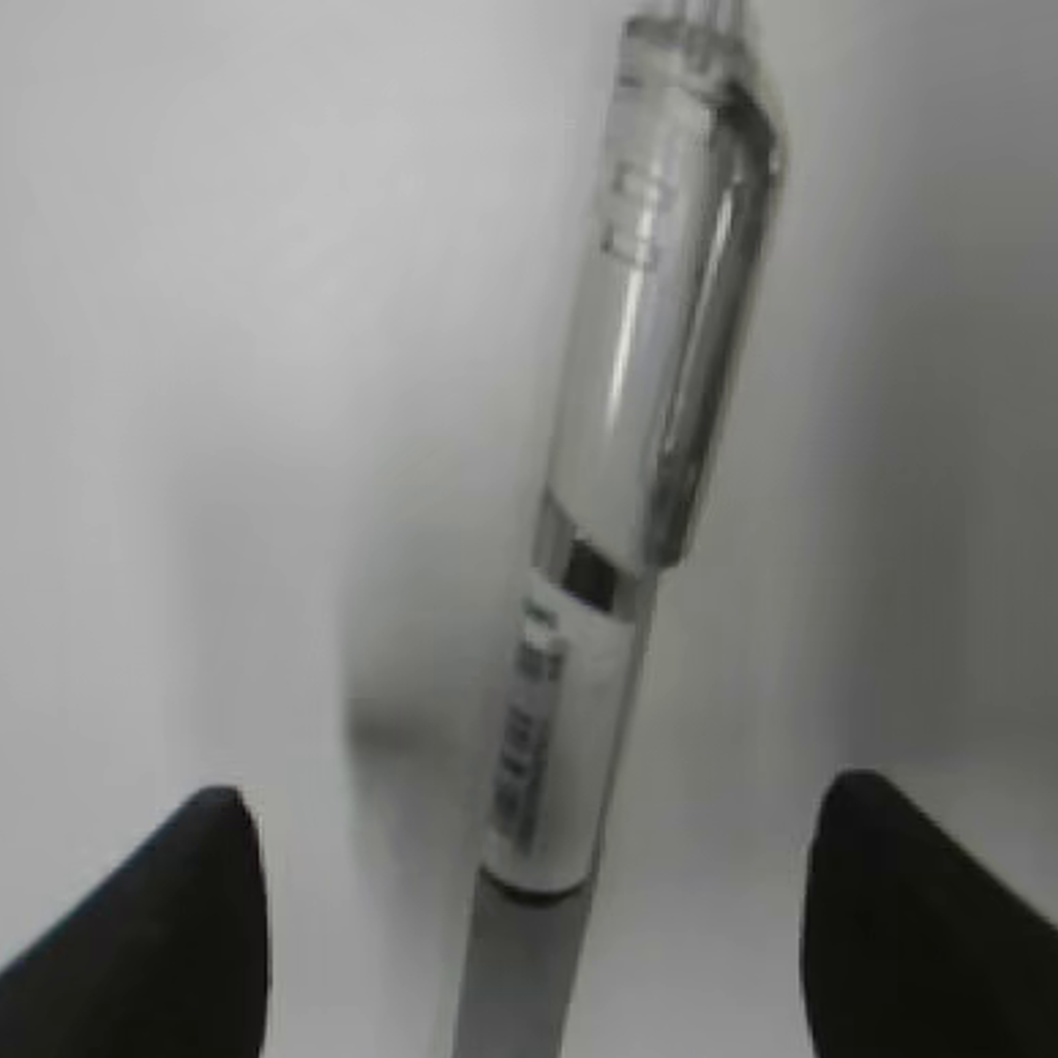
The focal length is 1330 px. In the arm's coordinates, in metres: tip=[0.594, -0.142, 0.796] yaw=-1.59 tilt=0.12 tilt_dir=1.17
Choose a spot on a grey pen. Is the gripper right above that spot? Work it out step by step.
Grey pen: pixel (691, 148)
Where the gripper would land: (551, 819)
Error right in the image: about 0.011 m
Error up in the image: about 0.062 m
Image right, in the arm's axes = (cos(yaw), sin(yaw)) = (cos(-1.59), sin(-1.59)) = (-0.019, -1.000)
Image up, in the arm's axes = (-sin(yaw), cos(yaw)) = (1.000, -0.019)
Move = error right * image right + error up * image up = 0.011 * (-0.019, -1.000) + 0.062 * (1.000, -0.019) = (0.062, -0.012) m
New position = tip + move = (0.594, -0.142) + (0.062, -0.012) = (0.656, -0.154) m
Distance to move = sqrt(0.062^2 + (-0.012)^2) = 0.063 m
Lined up (within 0.02 m)? 0.063 >= 0.02, so no
